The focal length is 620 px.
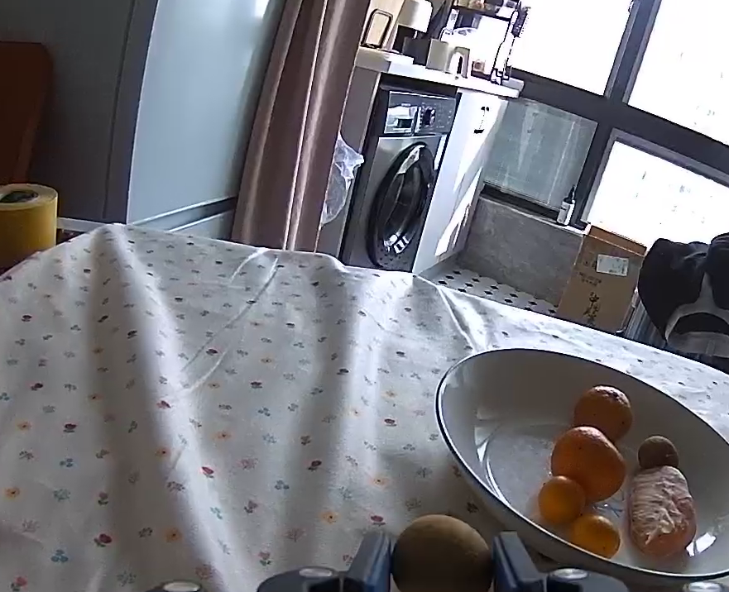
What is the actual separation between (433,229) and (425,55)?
2.416ft

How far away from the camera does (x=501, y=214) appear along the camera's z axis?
2.843 metres

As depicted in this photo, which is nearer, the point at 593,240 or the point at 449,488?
the point at 449,488

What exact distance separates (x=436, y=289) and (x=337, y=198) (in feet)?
3.650

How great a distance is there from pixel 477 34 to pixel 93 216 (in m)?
2.255

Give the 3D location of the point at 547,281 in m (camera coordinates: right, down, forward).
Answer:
(0.835, -0.079, 2.754)

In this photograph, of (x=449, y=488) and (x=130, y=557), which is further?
(x=449, y=488)

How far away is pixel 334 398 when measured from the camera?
35.6 centimetres

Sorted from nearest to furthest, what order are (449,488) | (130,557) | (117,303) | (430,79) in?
(130,557) < (449,488) < (117,303) < (430,79)

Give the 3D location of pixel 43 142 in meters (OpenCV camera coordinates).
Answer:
(-0.584, -0.297, 0.988)

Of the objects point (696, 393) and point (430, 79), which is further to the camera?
point (430, 79)

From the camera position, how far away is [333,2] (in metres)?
1.179

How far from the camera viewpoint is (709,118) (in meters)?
2.394

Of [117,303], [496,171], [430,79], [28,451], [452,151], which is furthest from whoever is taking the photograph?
[496,171]

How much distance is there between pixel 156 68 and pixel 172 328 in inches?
26.74

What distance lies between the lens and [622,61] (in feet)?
8.179

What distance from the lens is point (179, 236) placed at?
1.857 ft

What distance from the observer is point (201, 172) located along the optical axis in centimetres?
113.0

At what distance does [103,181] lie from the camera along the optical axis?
3.163 feet

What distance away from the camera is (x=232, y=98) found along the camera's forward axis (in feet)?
3.714

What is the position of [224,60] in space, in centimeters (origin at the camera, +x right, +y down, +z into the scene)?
(-26.3, -43.8, 106.0)

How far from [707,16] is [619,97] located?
58.8 cm

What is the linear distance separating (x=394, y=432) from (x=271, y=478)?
85mm
